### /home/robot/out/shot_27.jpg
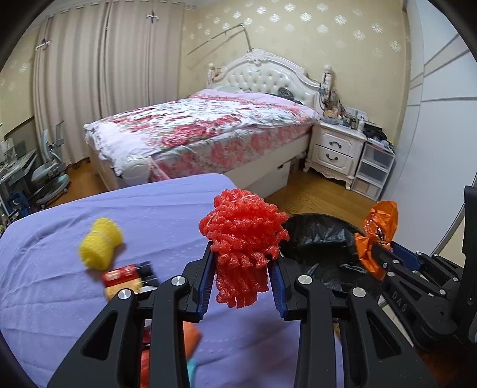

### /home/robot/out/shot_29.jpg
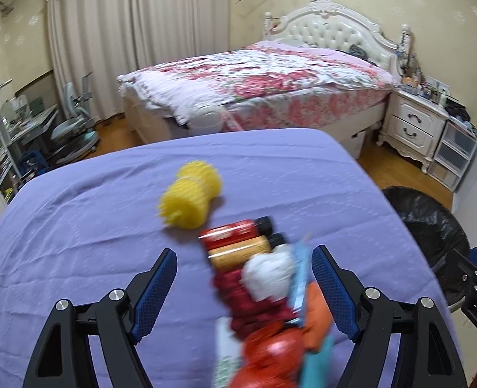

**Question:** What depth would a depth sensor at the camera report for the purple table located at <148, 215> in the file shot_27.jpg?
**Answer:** 28.7cm.

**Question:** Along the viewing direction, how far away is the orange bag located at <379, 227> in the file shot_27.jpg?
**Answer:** 16.4cm.

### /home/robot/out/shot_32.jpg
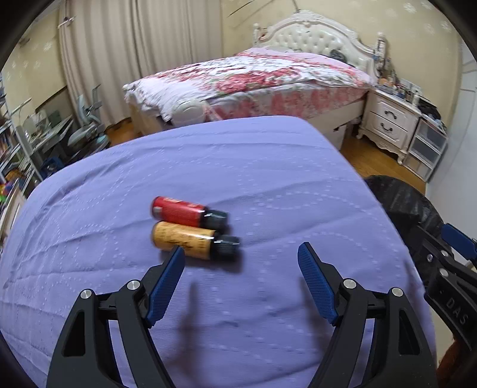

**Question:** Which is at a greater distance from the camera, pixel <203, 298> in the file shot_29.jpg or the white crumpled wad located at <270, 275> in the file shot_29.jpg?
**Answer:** Pixel <203, 298> in the file shot_29.jpg.

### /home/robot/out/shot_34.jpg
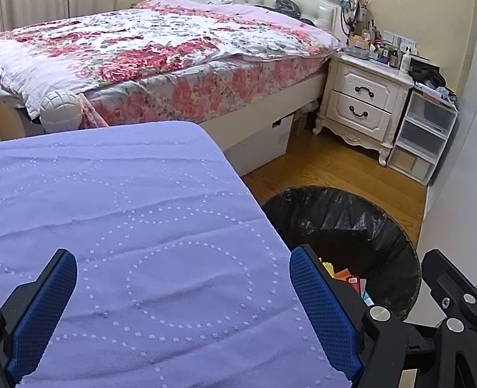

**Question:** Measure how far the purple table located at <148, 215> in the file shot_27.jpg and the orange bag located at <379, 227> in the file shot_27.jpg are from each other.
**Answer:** 34.0cm.

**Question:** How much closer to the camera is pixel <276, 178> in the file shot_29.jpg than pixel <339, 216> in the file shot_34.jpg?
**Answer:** 21.4cm.

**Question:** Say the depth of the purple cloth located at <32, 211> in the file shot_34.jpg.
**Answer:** 26.4cm.

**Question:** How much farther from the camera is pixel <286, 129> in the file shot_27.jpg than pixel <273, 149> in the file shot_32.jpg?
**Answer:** 95.6cm.

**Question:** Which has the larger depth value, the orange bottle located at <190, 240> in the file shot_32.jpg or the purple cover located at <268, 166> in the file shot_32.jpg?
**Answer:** The purple cover.

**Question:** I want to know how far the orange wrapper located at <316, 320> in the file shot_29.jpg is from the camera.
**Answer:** 13.0cm.

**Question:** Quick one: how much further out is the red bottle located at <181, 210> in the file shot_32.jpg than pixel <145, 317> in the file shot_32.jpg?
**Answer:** 9.2cm.

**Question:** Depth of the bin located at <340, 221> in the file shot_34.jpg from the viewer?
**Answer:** 48.7cm.

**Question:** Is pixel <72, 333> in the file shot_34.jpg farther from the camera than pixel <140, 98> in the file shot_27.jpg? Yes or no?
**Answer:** No.

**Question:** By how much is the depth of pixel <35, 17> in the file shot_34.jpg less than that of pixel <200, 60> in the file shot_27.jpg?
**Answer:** 45.9cm.

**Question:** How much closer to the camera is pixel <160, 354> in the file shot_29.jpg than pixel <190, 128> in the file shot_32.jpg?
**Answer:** 17.5cm.

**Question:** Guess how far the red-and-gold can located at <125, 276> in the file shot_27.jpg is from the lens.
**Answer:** 17.1cm.

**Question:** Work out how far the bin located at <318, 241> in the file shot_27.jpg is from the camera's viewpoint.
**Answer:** 40.5cm.

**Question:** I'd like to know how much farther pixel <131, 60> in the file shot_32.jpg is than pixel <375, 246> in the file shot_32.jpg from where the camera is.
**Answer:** 145.5cm.

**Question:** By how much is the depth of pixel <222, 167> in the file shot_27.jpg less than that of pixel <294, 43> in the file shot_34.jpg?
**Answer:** 47.2cm.

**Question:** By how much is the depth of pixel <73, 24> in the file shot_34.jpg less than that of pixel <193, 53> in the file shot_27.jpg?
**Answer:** 102.8cm.

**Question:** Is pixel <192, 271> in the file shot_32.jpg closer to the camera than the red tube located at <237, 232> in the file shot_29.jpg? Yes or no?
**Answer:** Yes.

